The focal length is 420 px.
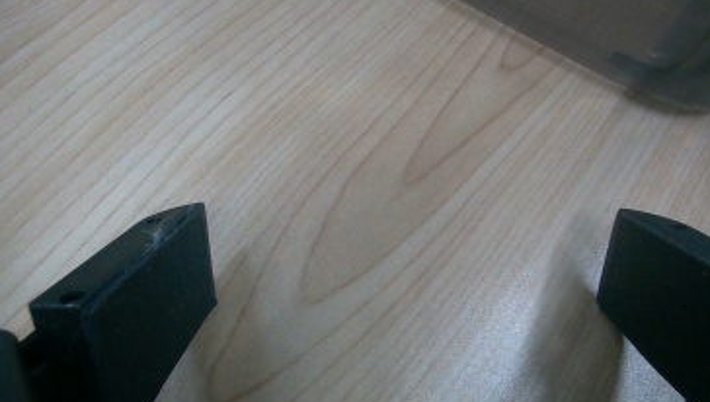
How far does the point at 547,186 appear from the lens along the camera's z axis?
0.109 meters

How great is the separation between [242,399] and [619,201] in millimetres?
102

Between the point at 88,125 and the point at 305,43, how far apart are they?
66 mm

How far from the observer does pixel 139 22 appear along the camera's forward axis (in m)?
0.138

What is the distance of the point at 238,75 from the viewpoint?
0.128 m

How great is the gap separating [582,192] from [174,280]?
9.8cm

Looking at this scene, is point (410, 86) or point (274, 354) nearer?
point (274, 354)

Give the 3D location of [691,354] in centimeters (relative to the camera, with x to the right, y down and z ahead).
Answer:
(5.5, 2.5, 6.6)

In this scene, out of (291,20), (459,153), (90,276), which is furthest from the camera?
(291,20)

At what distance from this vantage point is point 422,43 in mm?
132

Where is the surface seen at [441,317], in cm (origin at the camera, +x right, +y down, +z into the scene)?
(2.0, 2.6, 9.4)

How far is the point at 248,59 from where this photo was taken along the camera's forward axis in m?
0.130

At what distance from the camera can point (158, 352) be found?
0.231ft

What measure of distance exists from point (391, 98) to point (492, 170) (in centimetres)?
3.5

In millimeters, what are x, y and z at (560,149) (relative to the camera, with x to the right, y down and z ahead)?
(56, -14, 114)

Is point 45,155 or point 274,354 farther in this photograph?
point 45,155

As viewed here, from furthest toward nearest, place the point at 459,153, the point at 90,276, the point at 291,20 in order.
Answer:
the point at 291,20 > the point at 459,153 > the point at 90,276

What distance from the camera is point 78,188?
0.111 m

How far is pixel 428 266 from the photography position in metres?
0.100

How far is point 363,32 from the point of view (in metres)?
0.134

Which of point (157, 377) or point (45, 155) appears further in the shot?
point (45, 155)

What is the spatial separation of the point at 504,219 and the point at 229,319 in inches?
2.75

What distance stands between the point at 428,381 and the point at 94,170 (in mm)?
99
